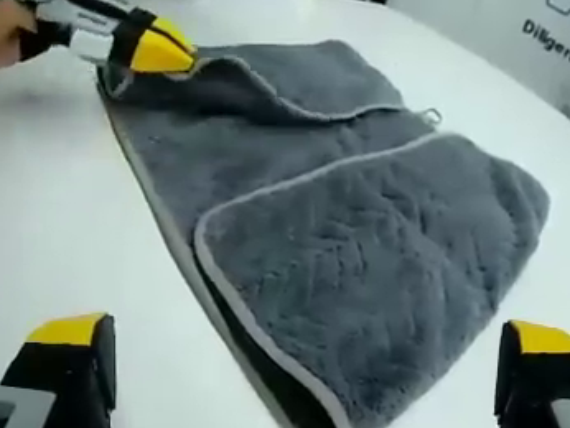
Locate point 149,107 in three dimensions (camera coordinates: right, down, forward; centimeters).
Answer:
(-11.7, -8.8, 27.2)

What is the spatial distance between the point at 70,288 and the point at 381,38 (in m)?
0.711

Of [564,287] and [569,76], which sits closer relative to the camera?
[564,287]

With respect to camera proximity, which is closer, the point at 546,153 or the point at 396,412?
the point at 396,412

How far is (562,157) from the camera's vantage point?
484 mm

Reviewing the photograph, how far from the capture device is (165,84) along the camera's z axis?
0.273 m

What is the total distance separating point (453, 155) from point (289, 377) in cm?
27.6

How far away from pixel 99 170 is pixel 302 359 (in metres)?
0.181

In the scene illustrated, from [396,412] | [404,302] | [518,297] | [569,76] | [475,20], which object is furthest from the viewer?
[475,20]

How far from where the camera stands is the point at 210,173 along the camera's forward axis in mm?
235

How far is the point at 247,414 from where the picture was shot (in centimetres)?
14.2

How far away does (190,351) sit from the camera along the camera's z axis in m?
0.157

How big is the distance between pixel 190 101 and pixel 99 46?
0.312ft

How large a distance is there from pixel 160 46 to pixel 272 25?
368 mm

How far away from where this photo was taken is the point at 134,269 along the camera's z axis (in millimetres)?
179

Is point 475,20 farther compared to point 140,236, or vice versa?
point 475,20

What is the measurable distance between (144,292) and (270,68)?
29.8 cm

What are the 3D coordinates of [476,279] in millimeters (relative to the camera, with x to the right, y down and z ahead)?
(131, 49, 213)

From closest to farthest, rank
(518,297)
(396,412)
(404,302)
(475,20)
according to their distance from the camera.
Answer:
(396,412) < (404,302) < (518,297) < (475,20)

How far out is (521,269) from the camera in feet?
0.736

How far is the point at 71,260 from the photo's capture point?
16.8 centimetres

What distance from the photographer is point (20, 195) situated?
18.4 cm

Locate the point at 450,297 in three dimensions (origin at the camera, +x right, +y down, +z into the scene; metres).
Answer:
(0.102, 0.055, 0.197)
